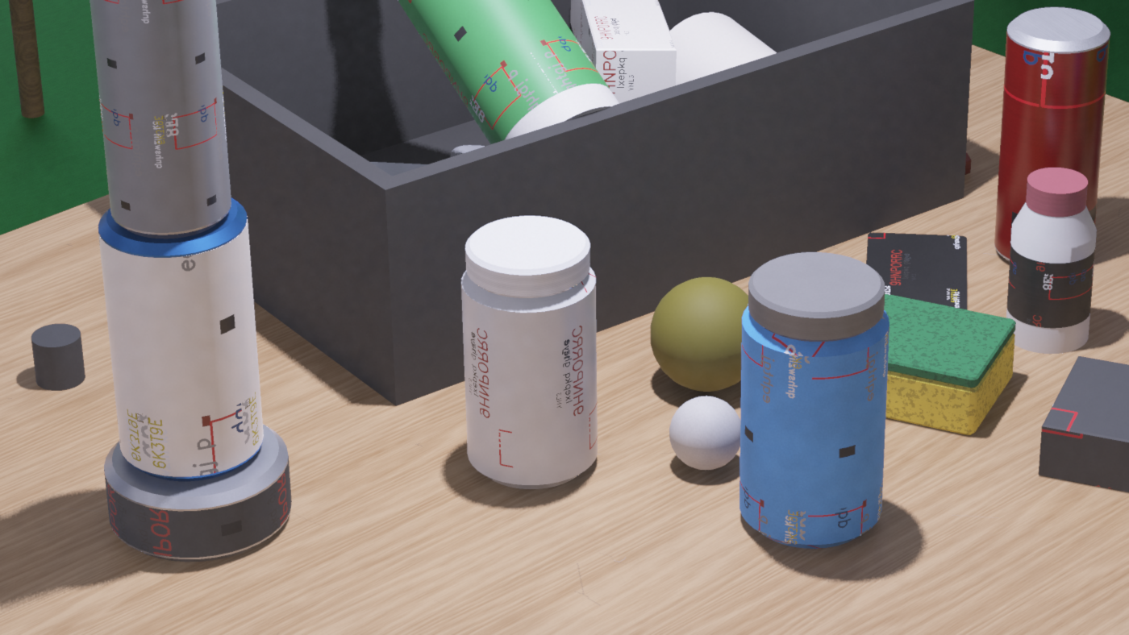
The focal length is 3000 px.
Looking at this photo, what's the depth of pixel (304, 210)? Answer in a sentence.
=> Pixel (304, 210) is at a depth of 1.5 metres.
does the card at (921, 266) exceed 1.2 metres in distance from the camera
True or false?
=> True
Say which is nearer to the lens: pixel (461, 149) or the cylinder at (58, 357). Answer in a sentence.
=> Between pixel (461, 149) and the cylinder at (58, 357), the one closer to the camera is the cylinder at (58, 357).
Tell me the distance from the camera to the can at (1050, 105). Answer in a sentence.
=> The can at (1050, 105) sits 1.6 metres from the camera.
Checking: how far is pixel (626, 505) from my camera right now? Answer in a sentence.
=> Measured from the camera, pixel (626, 505) is 1.4 metres away.
